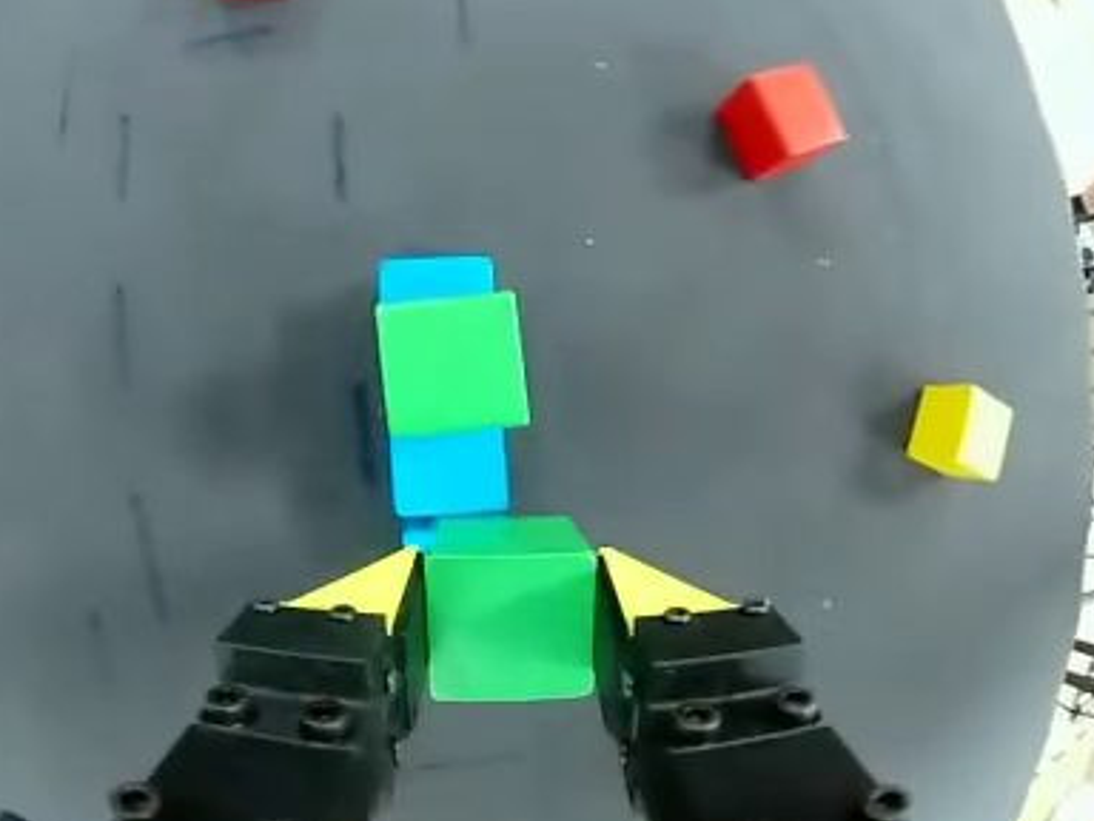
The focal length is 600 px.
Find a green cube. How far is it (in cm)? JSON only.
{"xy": [454, 366], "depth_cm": 12.6}
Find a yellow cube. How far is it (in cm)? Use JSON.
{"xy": [958, 429], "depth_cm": 17.4}
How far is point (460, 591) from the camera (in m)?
0.10
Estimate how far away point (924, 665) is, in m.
0.19
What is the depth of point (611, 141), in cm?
19.8
